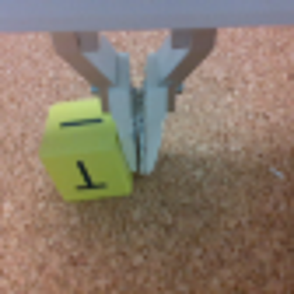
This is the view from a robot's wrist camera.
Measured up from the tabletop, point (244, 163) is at 0.0 centimeters.
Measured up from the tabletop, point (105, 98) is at 5.2 centimeters.
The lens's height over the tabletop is 14.5 centimeters.
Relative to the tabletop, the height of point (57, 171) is 2.4 centimeters.
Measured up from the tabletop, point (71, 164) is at 2.7 centimeters.
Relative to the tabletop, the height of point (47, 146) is 3.6 centimeters.
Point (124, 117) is 4.0 centimeters above the tabletop.
